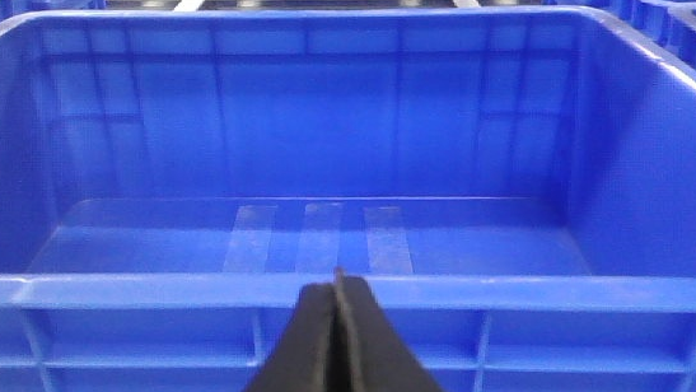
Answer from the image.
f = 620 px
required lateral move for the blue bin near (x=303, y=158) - Left.
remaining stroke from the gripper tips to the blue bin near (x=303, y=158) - 36 centimeters.
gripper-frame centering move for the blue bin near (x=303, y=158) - Left: 2 centimeters and down: 10 centimeters.
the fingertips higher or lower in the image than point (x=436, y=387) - Higher.
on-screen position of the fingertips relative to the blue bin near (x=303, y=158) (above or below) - Below.
